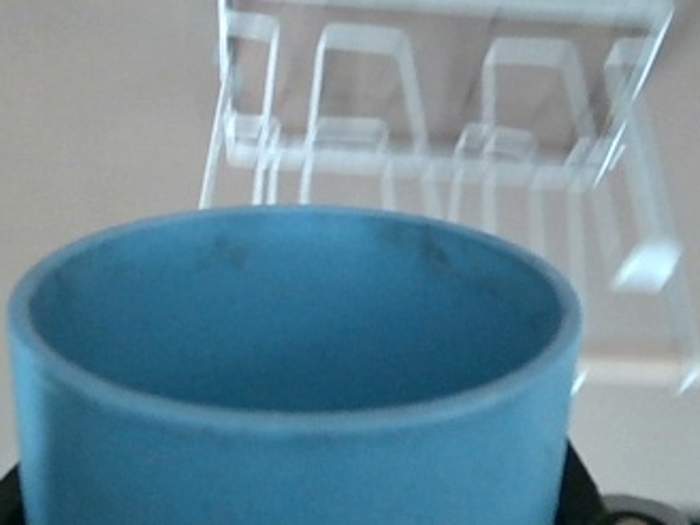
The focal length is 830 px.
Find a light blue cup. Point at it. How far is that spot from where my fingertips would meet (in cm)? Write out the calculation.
Where the fingertips would meet: at (311, 462), depth ~ 16.4 cm
Light blue cup: at (282, 434), depth ~ 8.3 cm
Forward = object depth - fingertip depth = 8.3 - 16.4 = -8.1 cm
Right of the fingertips ~ 0.2 cm
Down from the fingertips ~ -3.4 cm
Distance = sqrt(forward**2 + right**2 + down**2) = sqrt((-8.1)**2 + 0.2**2 + (-3.4)**2) = 8.8 cm
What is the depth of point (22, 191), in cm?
55.1
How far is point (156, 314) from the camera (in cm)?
14.0
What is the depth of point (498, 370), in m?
0.14
